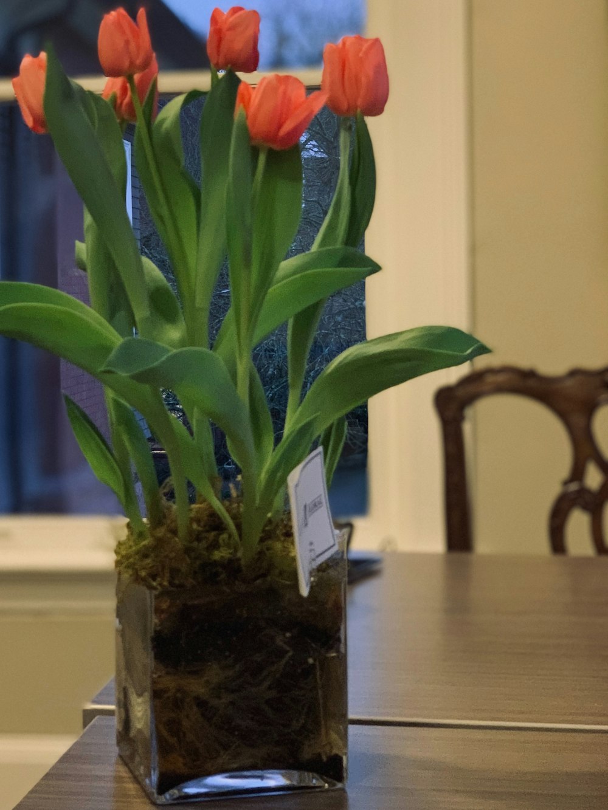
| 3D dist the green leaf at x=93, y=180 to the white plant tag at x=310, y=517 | 22 cm |
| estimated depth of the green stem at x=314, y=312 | 88 cm |
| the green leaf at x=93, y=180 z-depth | 77 cm |
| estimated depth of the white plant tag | 84 cm |
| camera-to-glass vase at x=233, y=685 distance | 82 cm |
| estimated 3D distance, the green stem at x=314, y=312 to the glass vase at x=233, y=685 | 22 cm |
